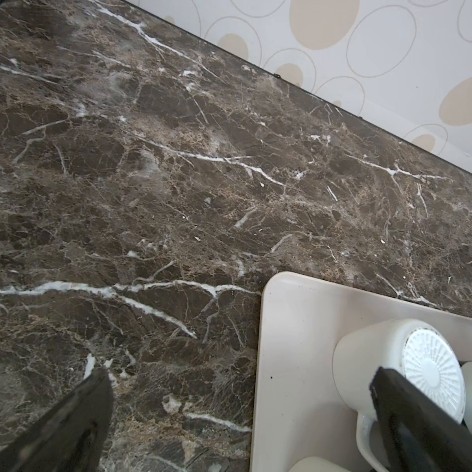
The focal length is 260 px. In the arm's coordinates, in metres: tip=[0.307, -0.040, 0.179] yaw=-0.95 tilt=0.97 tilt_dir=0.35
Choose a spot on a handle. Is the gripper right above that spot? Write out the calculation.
Handle: pixel (365, 420)
Going straight down, the gripper lands at: (172, 381)
Offset right in the image ≈ 0.192 m
Offset up in the image ≈ -0.035 m
Image right, in the arm's axes = (cos(yaw), sin(yaw)) = (cos(-0.95), sin(-0.95)) = (0.582, -0.813)
Image up, in the arm's axes = (-sin(yaw), cos(yaw)) = (0.813, 0.582)
Move = offset right × image right + offset up × image up = 0.192 × (0.582, -0.813) + (-0.035) × (0.813, 0.582) = (0.083, -0.176) m
Target = tip + move = (0.307, -0.040) + (0.083, -0.176) = (0.390, -0.216) m
Length of the move = √(0.083² + (-0.176)²) = 0.195 m
Lined up (within 0.02 m)? 0.195 ≥ 0.02, so no
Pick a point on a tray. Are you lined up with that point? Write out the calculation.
Tray: pixel (305, 421)
Going straight down, the gripper lands at: (172, 381)
Offset right in the image ≈ 0.134 m
Offset up in the image ≈ -0.036 m
Image right, in the arm's axes = (cos(yaw), sin(yaw)) = (cos(-0.95), sin(-0.95)) = (0.582, -0.813)
Image up, in the arm's axes = (-sin(yaw), cos(yaw)) = (0.813, 0.582)
Move = offset right × image right + offset up × image up = 0.134 × (0.582, -0.813) + (-0.036) × (0.813, 0.582) = (0.049, -0.130) m
Target = tip + move = (0.307, -0.040) + (0.049, -0.130) = (0.356, -0.170) m
Length of the move = √(0.049² + (-0.130)²) = 0.139 m
Lined up (within 0.02 m)? 0.139 ≥ 0.02, so no
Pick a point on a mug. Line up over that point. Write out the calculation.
Mug: pixel (402, 345)
Going straight down, the gripper lands at: (172, 381)
Offset right in the image ≈ 0.181 m
Offset up in the image ≈ 0.025 m
Image right, in the arm's axes = (cos(yaw), sin(yaw)) = (cos(-0.95), sin(-0.95)) = (0.582, -0.813)
Image up, in the arm's axes = (-sin(yaw), cos(yaw)) = (0.813, 0.582)
Move = offset right × image right + offset up × image up = 0.181 × (0.582, -0.813) + 0.025 × (0.813, 0.582) = (0.126, -0.133) m
Target = tip + move = (0.307, -0.040) + (0.126, -0.133) = (0.433, -0.173) m
Length of the move = √(0.126² + (-0.133)²) = 0.183 m
Lined up to begin with (within 0.02 m)? 0.183 ≥ 0.02, so no
